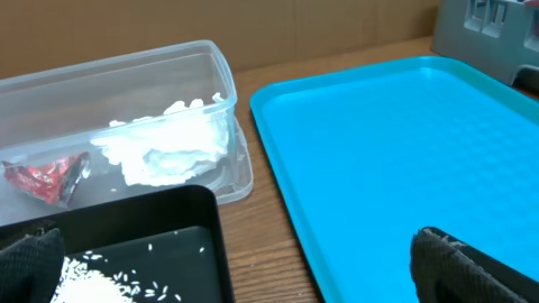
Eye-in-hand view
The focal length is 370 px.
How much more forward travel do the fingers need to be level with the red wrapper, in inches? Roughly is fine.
7

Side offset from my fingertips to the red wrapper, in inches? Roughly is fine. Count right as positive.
-6

